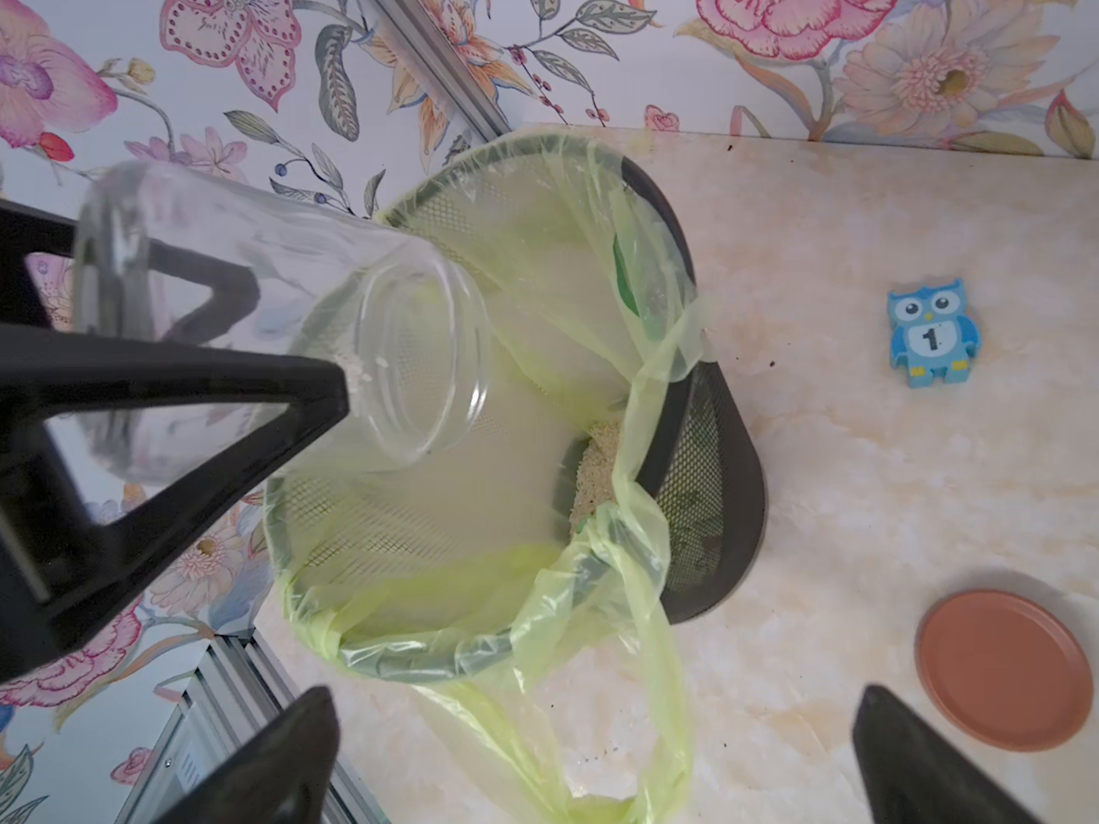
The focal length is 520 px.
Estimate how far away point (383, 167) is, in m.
0.651
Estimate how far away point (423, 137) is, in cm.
67.6
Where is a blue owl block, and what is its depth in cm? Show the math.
Location: (936, 337)
Opposite edges: (921, 287), (941, 377)
Size in pixels = √((941 - 921)² + (377 - 287)²) = 92 px
Actual size ≈ 6.5 cm
Distance = focal length × actual size / size in pixels = 520 × 6.5 / 92 = 36.7 cm
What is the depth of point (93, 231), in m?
0.124
